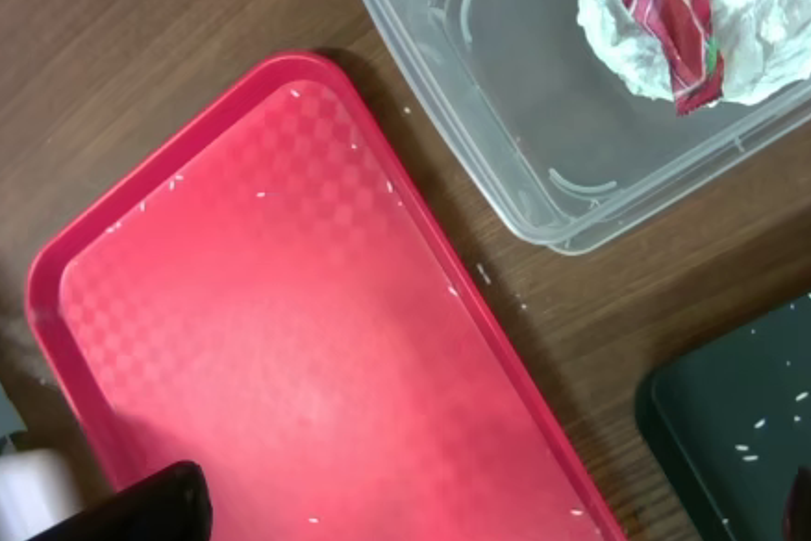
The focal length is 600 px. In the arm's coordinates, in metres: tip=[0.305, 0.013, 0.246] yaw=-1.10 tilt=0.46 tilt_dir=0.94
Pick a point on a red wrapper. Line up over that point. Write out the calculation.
Red wrapper: pixel (660, 6)
Where the gripper would land: (599, 323)
Error right in the picture ~ 0.032 m
Error up in the picture ~ 0.162 m
Picture right, in the arm's axes = (cos(yaw), sin(yaw)) = (cos(-1.10), sin(-1.10)) = (0.454, -0.891)
Picture up, in the arm's axes = (-sin(yaw), cos(yaw)) = (0.891, 0.454)
Move = error right * picture right + error up * picture up = 0.032 * (0.454, -0.891) + 0.162 * (0.891, 0.454) = (0.159, 0.045) m
New position = tip + move = (0.305, 0.013) + (0.159, 0.045) = (0.464, 0.058) m
Length of the move = sqrt(0.159**2 + 0.045**2) = 0.165 m
Lined up before moving (within 0.02 m)? 0.165 >= 0.02, so no
